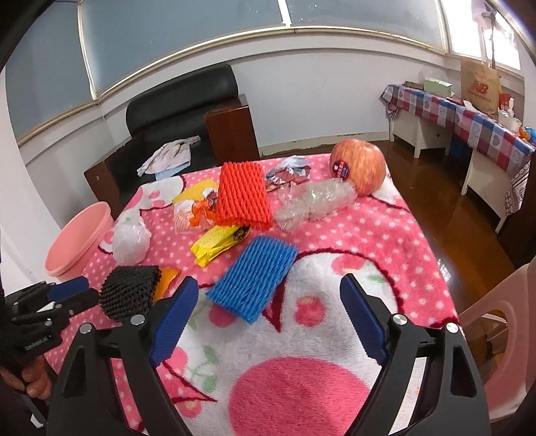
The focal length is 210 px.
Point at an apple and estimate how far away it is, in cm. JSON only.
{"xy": [356, 169], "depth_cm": 23.7}
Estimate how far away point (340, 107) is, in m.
1.39
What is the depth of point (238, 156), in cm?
82.8
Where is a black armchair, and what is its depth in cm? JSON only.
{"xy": [181, 107], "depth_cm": 109.7}
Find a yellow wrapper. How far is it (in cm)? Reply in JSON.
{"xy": [218, 242], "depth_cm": 22.8}
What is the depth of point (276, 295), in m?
0.19
